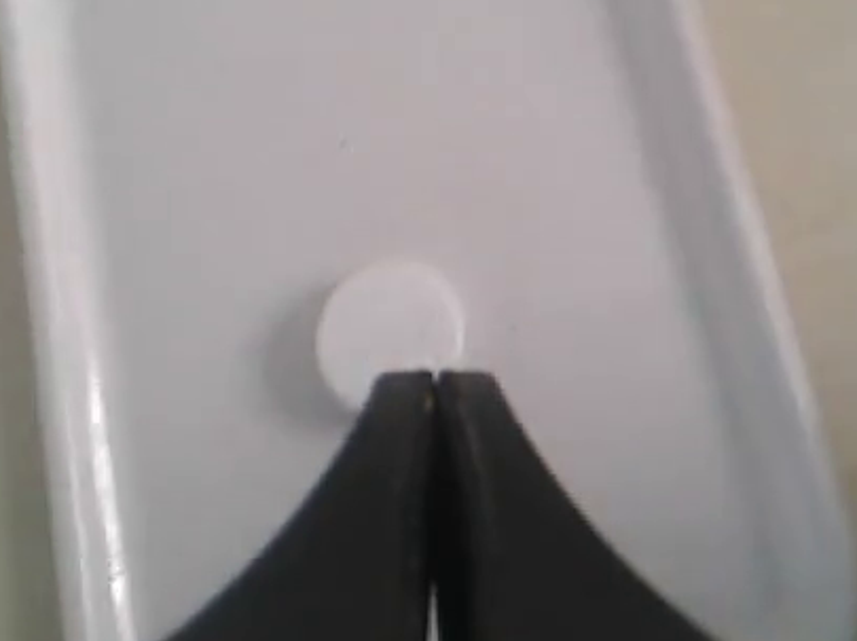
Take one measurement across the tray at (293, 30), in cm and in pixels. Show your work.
Physical size ≈ 20.2 cm
Edges: (29, 304), (761, 221)
Size in the image = √((761 − 29)² + (304 − 221)²) = 737 px
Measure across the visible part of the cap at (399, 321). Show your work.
Physical size ≈ 4.2 cm
Edges: (316, 356), (457, 298)
Size in the image = √((457 − 316)² + (356 − 298)²) = 152 px
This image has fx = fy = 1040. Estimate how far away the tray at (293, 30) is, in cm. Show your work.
Depth = focal length × physical size / size in the image = 1040 × 20.2 / 737 = 28.5 cm
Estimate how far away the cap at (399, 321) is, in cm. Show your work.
Depth = focal length × physical size / size in the image = 1040 × 4.2 / 152 = 28.7 cm
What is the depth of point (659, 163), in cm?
29.4
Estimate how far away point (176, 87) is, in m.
0.30
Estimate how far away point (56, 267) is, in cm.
29.2
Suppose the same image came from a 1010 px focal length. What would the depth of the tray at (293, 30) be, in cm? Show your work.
Depth = focal length × physical size / size in the image = 1010 × 20.2 / 737 = 27.7 cm
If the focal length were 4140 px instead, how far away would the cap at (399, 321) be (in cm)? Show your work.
Depth = focal length × physical size / size in the image = 4140 × 4.2 / 152 = 114.4 cm
